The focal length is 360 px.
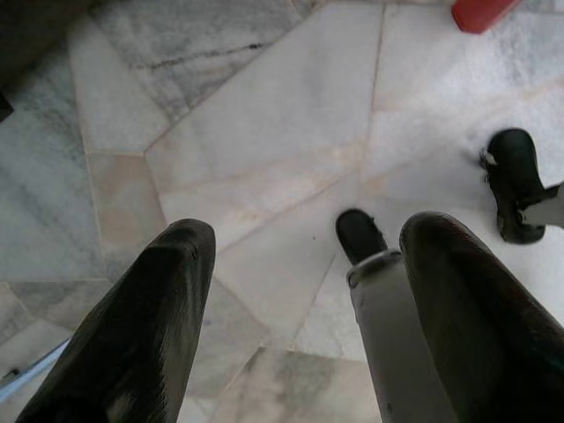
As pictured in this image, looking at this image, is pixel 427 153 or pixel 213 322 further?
pixel 213 322

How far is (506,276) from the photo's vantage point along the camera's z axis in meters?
0.07

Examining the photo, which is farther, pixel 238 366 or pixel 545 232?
pixel 238 366

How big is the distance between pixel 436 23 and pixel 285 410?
770 millimetres

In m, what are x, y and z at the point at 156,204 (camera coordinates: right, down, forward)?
(-0.249, -0.016, 0.681)

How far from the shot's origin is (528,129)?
58.9 centimetres

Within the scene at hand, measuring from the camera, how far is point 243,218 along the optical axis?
2.186 ft

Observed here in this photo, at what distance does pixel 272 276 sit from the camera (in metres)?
0.68

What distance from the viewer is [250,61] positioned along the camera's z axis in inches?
24.17

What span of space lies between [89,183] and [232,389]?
0.50 m

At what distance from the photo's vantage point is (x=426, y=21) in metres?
0.57

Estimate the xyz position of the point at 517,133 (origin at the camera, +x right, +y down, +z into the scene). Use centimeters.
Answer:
(37.5, -12.9, 58.1)

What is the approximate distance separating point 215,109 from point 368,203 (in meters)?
0.32

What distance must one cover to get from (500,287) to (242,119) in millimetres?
606

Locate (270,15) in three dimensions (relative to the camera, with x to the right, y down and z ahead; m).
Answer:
(-0.027, -0.330, 0.597)

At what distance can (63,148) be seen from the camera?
2.236 ft

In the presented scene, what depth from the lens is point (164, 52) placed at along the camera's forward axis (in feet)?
2.06

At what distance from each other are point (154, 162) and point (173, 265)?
64.4 centimetres

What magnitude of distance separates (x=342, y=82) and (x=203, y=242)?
0.57 metres

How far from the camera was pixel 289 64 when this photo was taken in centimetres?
60.8
